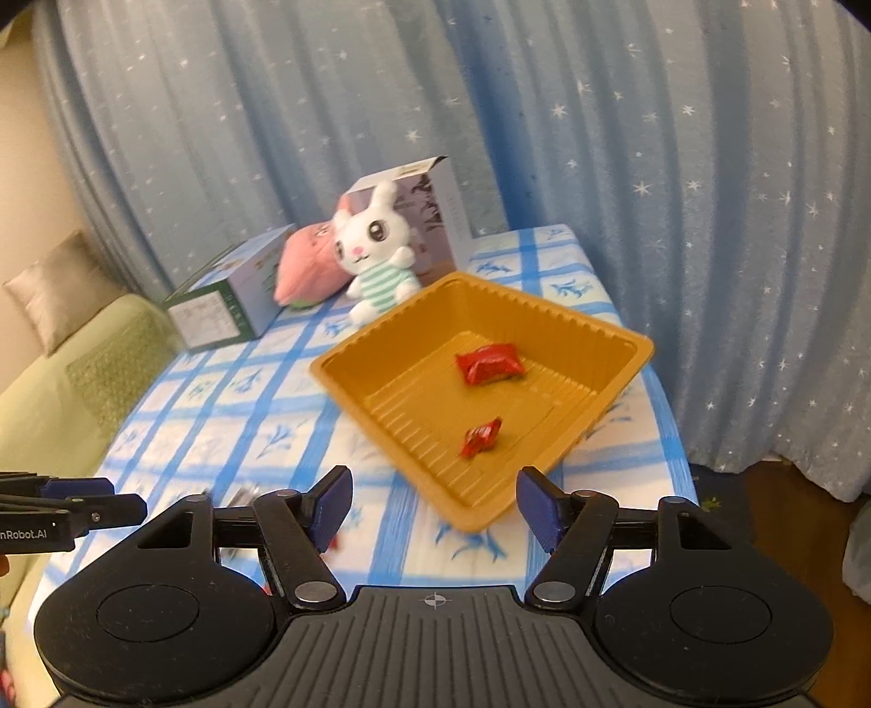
Input: Which would a tape measure from the camera show a bigger reading for, the white bunny toy or the small red candy seen at <479, 437>?
Output: The white bunny toy
Input: Would the small red candy seen at <479, 437> need a longer hook than the white bunny toy to pull it in to the camera?
Output: No
